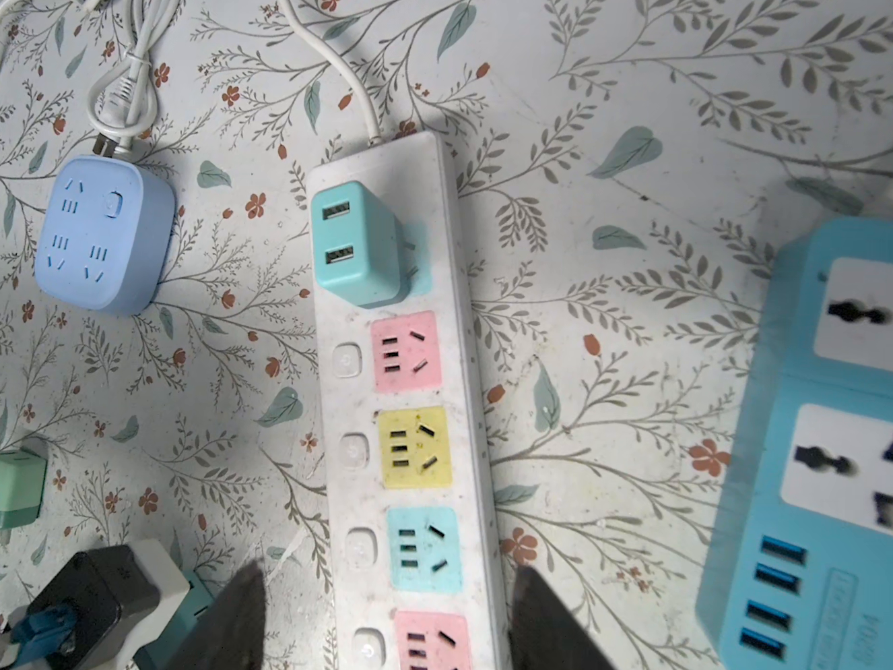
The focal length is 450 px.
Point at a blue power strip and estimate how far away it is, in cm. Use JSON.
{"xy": [880, 301], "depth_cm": 15.4}
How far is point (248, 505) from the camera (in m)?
0.28
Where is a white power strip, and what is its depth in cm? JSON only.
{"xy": [405, 652], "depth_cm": 20.4}
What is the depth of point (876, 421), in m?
0.15
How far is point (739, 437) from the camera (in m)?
0.19
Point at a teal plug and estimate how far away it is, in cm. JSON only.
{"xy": [355, 222], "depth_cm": 18.2}
